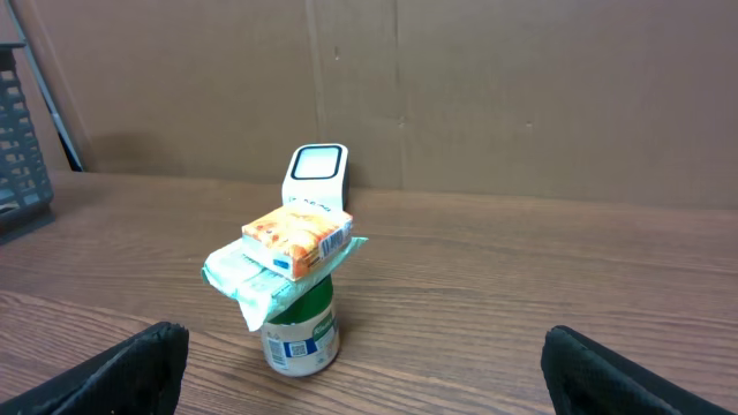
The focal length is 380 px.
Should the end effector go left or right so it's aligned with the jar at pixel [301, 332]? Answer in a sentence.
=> The side of the gripper that the jar at pixel [301, 332] is on is the left.
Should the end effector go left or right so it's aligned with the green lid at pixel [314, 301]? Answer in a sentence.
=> The side of the gripper that the green lid at pixel [314, 301] is on is the left.
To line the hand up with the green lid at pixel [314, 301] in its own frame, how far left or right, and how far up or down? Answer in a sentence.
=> To center the green lid at pixel [314, 301] on the tool axis, the gripper moves 4.1 cm left and 11.6 cm down.
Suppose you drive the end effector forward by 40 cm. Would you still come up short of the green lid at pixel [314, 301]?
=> no
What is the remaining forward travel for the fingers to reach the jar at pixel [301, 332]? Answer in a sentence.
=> Only counting the approach direction, the jar at pixel [301, 332] is forward of the fingertip plane by 15.1 cm.
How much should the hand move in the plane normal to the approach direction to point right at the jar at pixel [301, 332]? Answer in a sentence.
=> The alignment correction needed for the jar at pixel [301, 332] in gripper coordinates is 5.1 cm left and 13.8 cm down.
